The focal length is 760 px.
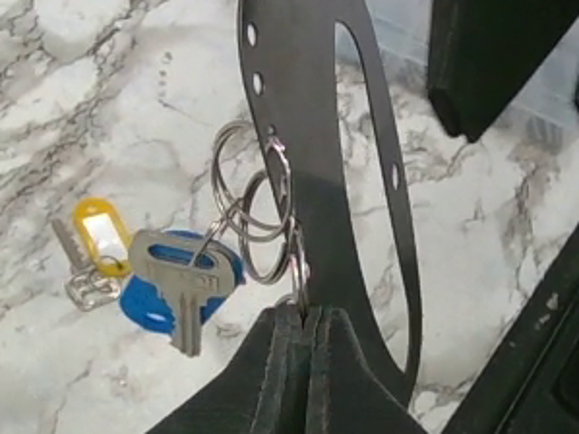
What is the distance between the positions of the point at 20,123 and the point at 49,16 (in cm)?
8.4

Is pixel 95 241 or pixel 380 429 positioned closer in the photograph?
pixel 380 429

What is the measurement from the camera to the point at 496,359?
451mm

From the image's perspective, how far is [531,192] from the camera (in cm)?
53.6

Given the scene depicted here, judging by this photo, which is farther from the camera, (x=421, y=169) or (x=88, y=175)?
(x=421, y=169)

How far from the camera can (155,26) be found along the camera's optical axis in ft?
1.637

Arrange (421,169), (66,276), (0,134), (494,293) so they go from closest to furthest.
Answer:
(66,276) < (0,134) < (494,293) < (421,169)

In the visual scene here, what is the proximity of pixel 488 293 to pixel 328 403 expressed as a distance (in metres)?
0.403

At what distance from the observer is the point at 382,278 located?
453 millimetres

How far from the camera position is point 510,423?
16.99 inches

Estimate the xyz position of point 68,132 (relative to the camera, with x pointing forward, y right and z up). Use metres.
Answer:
(0.436, -0.123, 0.047)

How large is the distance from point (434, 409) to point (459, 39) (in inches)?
12.32

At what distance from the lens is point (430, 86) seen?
0.145 meters

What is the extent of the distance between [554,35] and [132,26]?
0.376 metres

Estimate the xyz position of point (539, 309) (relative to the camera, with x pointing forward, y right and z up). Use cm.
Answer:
(48.4, 16.3, -6.0)

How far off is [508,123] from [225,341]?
28.3 cm

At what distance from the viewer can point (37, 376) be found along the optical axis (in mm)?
360

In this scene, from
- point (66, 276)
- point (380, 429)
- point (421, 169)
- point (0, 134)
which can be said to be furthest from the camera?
point (421, 169)

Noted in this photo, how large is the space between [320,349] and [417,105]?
44.6 centimetres

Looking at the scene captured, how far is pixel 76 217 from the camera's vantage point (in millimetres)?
408

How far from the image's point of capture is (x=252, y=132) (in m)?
0.479

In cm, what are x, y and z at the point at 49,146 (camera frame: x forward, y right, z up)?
(42.7, -13.1, 3.9)
